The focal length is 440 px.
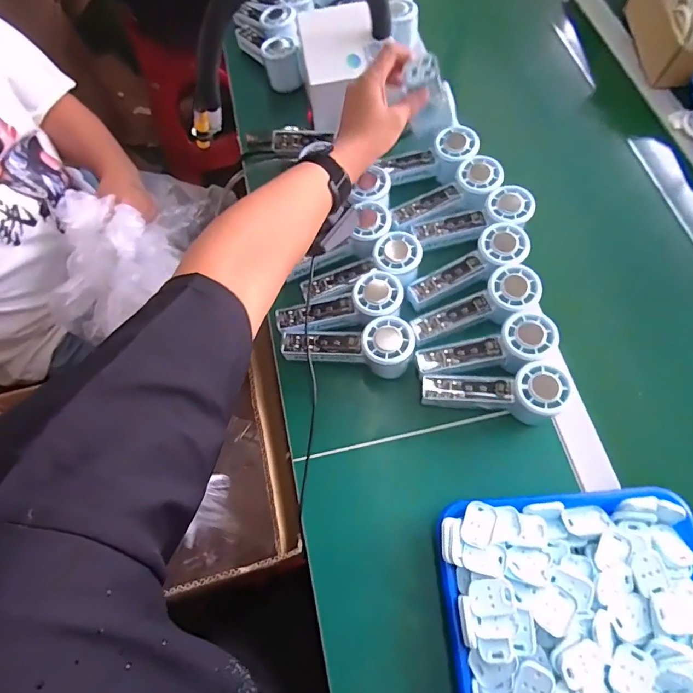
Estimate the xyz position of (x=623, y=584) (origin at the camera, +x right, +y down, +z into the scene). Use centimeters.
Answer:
(25.9, 22.3, 40.6)

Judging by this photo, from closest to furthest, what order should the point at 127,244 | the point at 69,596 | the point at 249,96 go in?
the point at 69,596
the point at 127,244
the point at 249,96

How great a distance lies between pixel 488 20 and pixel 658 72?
2.879ft

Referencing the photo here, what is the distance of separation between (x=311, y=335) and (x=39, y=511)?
38.3 centimetres

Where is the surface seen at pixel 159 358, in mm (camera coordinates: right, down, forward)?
(-97, 6, 226)

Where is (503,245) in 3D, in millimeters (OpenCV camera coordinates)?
(187, -120, 517)

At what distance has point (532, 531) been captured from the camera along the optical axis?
0.426m

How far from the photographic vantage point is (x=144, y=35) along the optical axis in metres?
1.155

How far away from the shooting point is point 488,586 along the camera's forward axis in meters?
0.404

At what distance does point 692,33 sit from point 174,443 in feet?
2.826

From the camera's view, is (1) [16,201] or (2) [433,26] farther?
(2) [433,26]

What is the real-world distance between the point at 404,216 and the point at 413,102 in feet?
0.431

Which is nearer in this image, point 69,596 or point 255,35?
point 69,596

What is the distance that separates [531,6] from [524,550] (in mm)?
1493

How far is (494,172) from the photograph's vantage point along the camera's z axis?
554 millimetres

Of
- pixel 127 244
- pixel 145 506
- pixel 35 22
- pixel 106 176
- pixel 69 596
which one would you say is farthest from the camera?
pixel 35 22

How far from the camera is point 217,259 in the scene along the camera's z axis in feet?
1.082

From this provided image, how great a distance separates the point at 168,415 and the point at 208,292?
106mm

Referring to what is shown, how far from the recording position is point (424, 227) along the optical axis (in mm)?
563

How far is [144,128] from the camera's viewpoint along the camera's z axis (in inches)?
69.47

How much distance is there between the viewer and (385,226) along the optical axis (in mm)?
536

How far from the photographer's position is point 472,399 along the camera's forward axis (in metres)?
0.475
